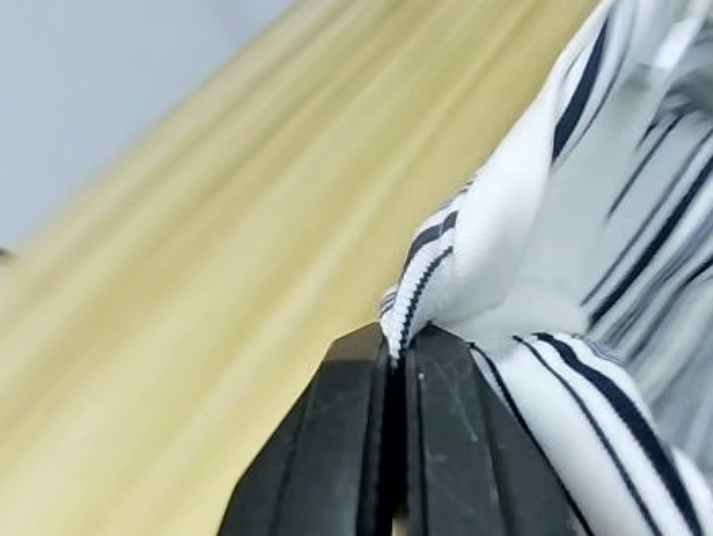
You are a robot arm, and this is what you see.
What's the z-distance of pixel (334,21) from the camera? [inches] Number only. 33.8
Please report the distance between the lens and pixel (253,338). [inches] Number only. 14.2
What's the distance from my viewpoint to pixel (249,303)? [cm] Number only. 39.0
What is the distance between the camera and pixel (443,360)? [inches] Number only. 2.9
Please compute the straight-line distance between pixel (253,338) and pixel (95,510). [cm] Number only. 14.1
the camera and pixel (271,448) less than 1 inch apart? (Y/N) N.
